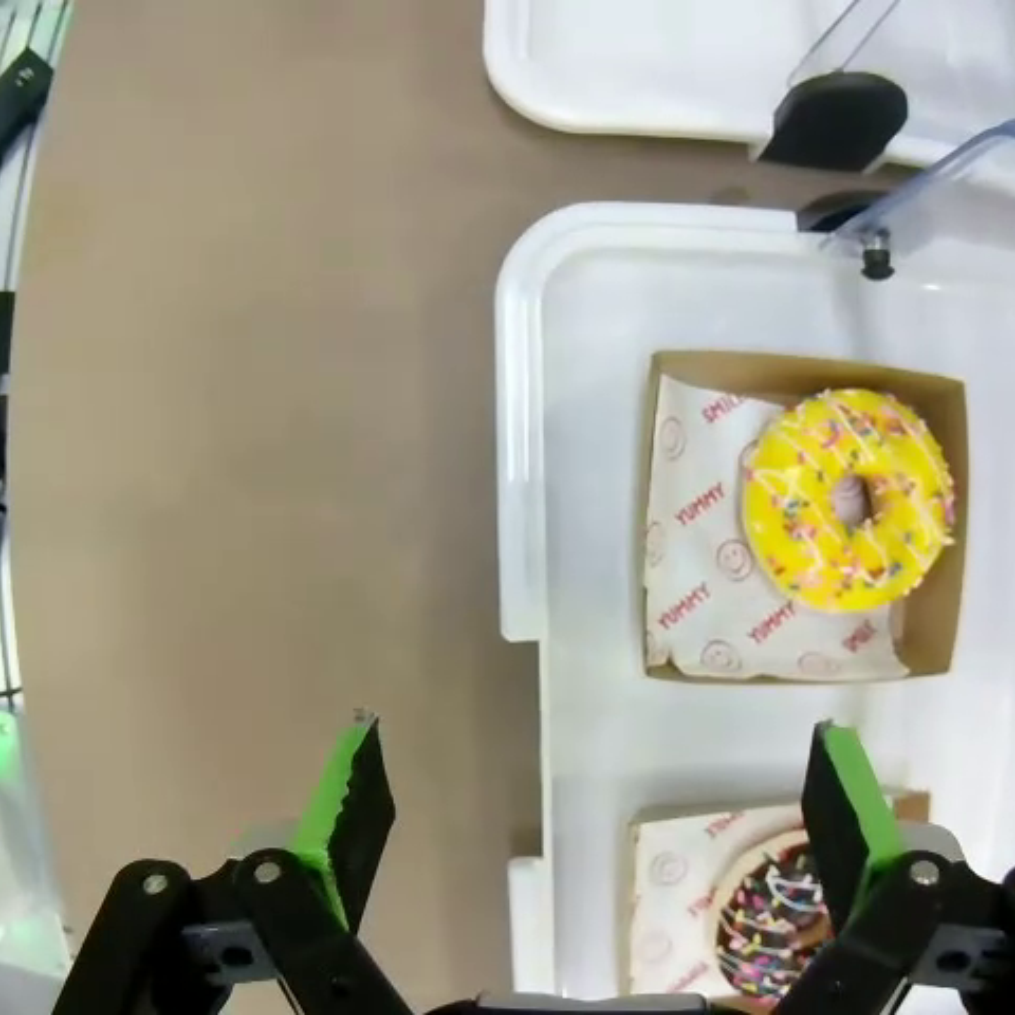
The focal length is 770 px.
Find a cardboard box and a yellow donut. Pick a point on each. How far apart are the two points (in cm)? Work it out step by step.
Cardboard box: pixel (751, 375), depth: about 31.0 cm
Yellow donut: pixel (855, 432), depth: about 29.7 cm
Difference across the image: about 4.8 cm
Depth difference = 31.0 - 29.7 = 1.3 cm
Distance = sqrt(difference across the image^2 + depth difference^2) = sqrt(4.8^2 + 1.3^2) = 5.0 cm
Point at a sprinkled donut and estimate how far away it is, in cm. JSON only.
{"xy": [770, 918], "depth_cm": 29.9}
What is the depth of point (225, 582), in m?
0.323
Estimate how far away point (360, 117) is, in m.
0.314
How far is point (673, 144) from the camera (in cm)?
31.9
